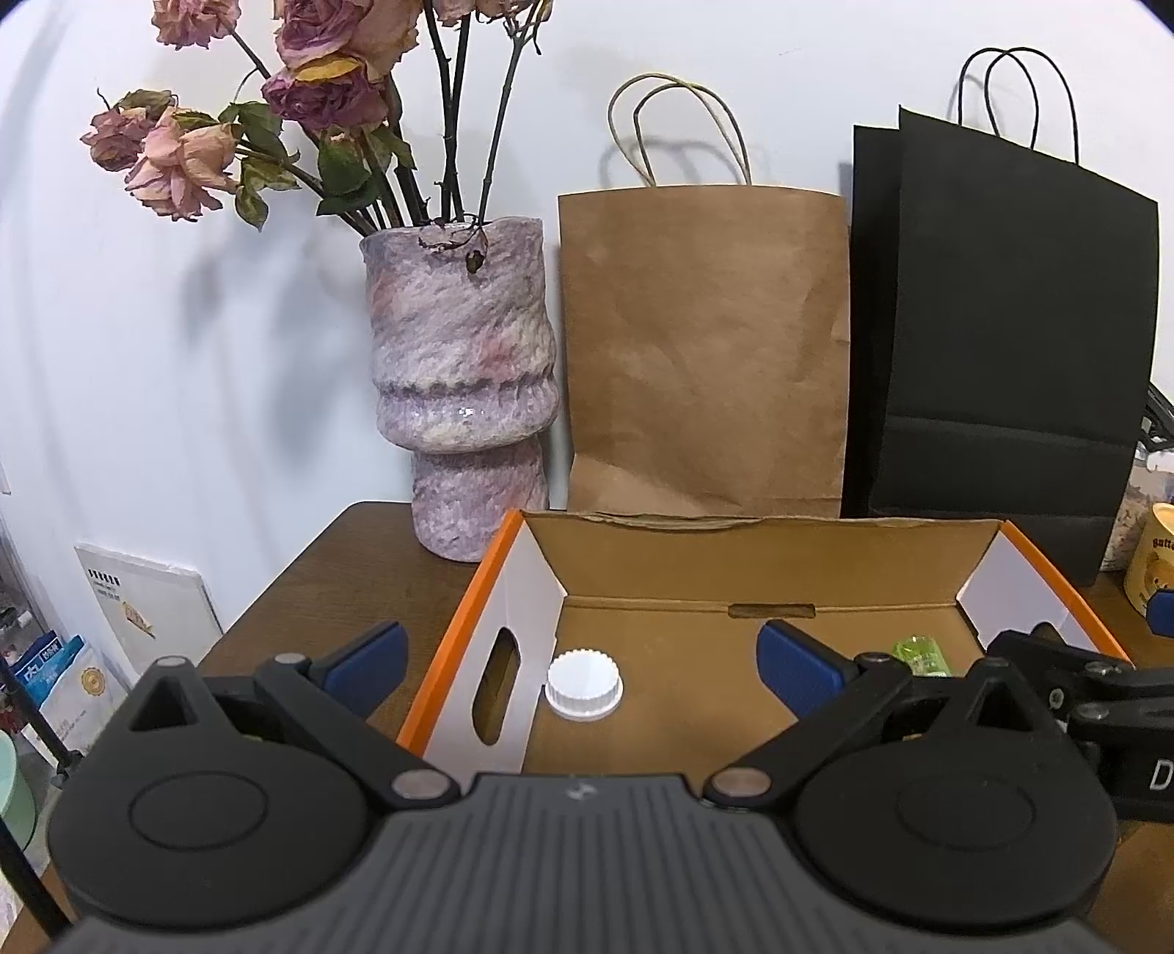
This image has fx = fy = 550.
how wide would u say the white cap seen at (585,687) is
(in cm) Answer in a sentence.
Answer: My estimate is 3.9 centimetres.
Between the brown paper bag seen at (706,299) and the white cap seen at (585,687), which is further from where the shot was taken? Tell me briefly.
Answer: The brown paper bag, by depth.
How far is the black bag seen at (1004,269) from me, looking through this camera (cm)? Answer in a sentence.
Answer: It's about 25.0 centimetres away.
